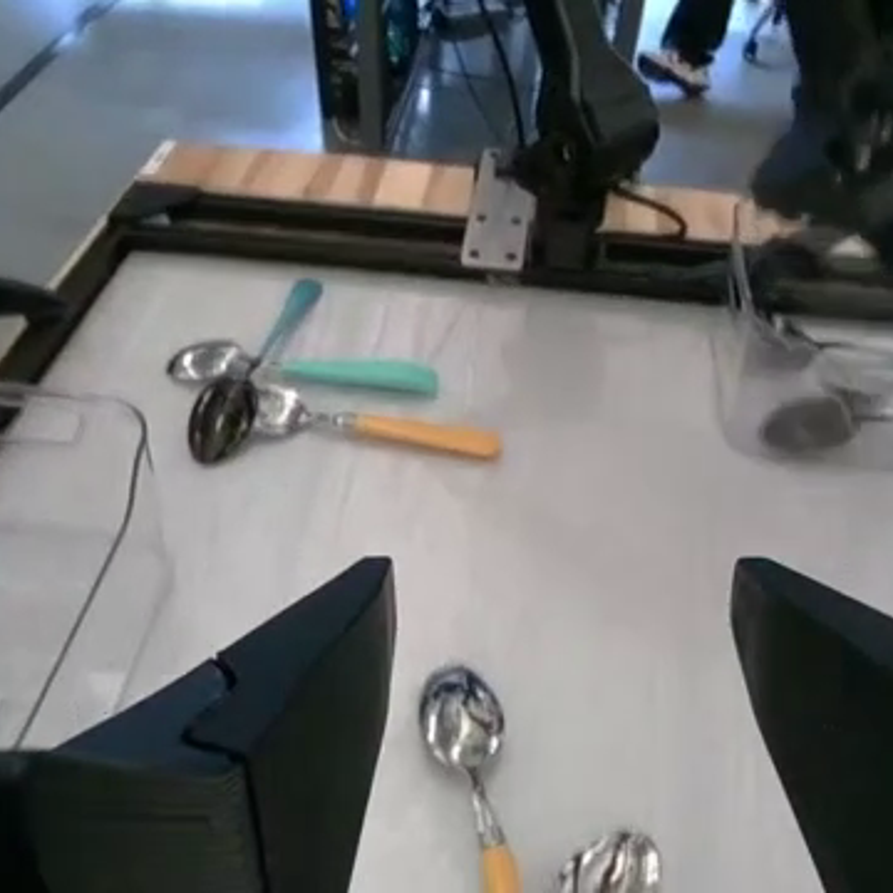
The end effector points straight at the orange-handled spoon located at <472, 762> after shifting 2 cm to the left and 23 cm down.
